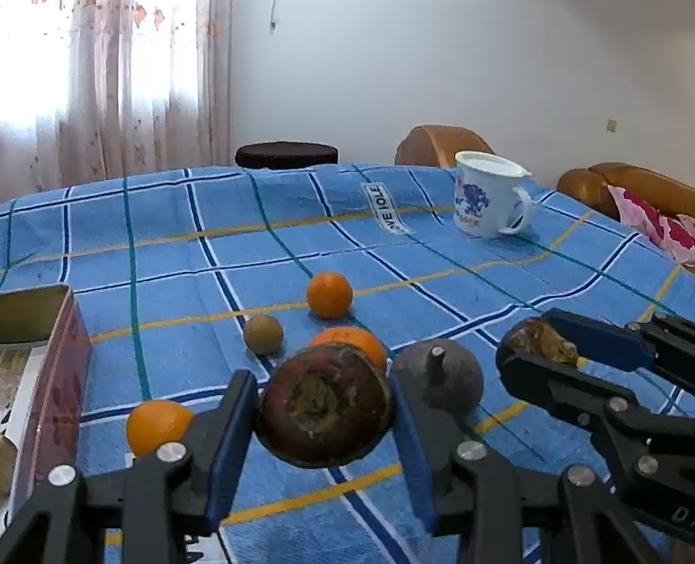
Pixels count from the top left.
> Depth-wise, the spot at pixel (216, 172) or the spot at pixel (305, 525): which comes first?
The spot at pixel (305, 525) is nearer the lens.
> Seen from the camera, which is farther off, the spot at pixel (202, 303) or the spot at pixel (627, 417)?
I think the spot at pixel (202, 303).
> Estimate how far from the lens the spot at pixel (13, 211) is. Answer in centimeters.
Estimated at 31.3 cm.
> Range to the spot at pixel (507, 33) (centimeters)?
About 203.0 cm.
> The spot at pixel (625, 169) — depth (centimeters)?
I'd estimate 215.3 cm.
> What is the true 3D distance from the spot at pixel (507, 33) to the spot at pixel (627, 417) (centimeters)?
Looks like 281.0 cm.
